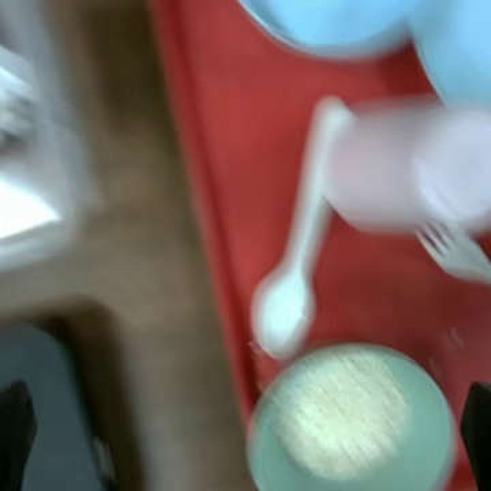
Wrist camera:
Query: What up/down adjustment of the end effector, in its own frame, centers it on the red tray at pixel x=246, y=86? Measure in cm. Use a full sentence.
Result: The TCP, moving up or down in the gripper's own frame to center on the red tray at pixel x=246, y=86, needs to go 4.1 centimeters up.
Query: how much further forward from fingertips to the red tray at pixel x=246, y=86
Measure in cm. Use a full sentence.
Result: The forward distance from the fingertips along the gripper's pointing direction to the red tray at pixel x=246, y=86 is 21.7 centimeters.
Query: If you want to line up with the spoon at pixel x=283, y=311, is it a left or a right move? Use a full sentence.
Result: To bring the tool in line with the spoon at pixel x=283, y=311, nudge it right.
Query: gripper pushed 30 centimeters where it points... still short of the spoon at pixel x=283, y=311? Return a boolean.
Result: false
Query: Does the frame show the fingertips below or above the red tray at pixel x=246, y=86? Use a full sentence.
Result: In the frame, the fingertips are below the red tray at pixel x=246, y=86.
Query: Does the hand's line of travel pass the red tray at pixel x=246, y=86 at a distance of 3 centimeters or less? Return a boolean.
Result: false
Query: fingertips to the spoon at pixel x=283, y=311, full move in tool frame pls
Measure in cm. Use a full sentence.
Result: Measured from the fingertips in gripper coordinates, the spoon at pixel x=283, y=311 lies 2.1 centimeters right, 9.1 centimeters down and 16.7 centimeters forward.
